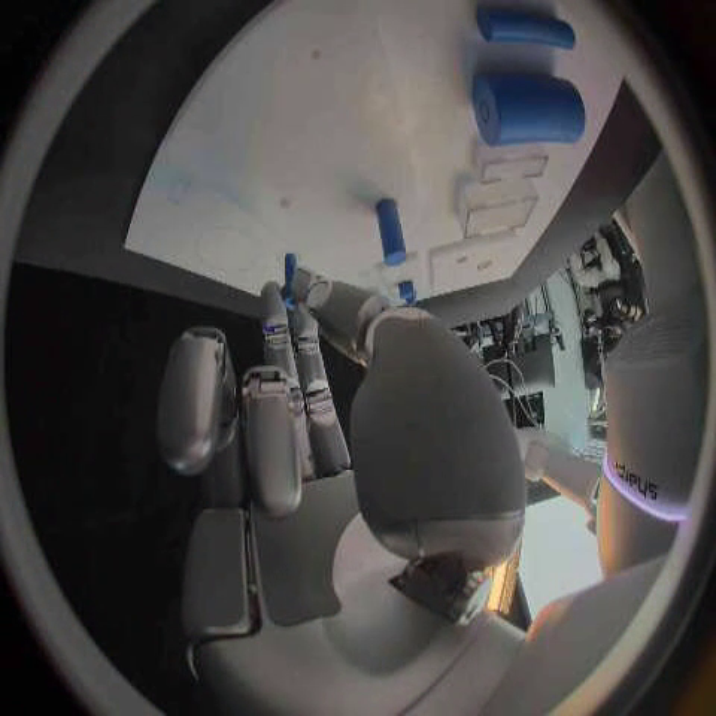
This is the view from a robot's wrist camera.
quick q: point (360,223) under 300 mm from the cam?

yes

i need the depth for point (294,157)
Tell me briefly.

The camera is separated from point (294,157) by 96 mm.

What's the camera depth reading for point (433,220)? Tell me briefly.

In camera coordinates, point (433,220) has a depth of 163 mm.

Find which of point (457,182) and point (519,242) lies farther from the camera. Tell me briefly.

Between point (457,182) and point (519,242), the greater distance from the camera belongs to point (519,242).

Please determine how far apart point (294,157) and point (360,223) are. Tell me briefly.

The actual distance between point (294,157) and point (360,223) is close to 77 mm.

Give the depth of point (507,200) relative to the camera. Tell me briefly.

Point (507,200) is at a depth of 115 mm.

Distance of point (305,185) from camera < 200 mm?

yes

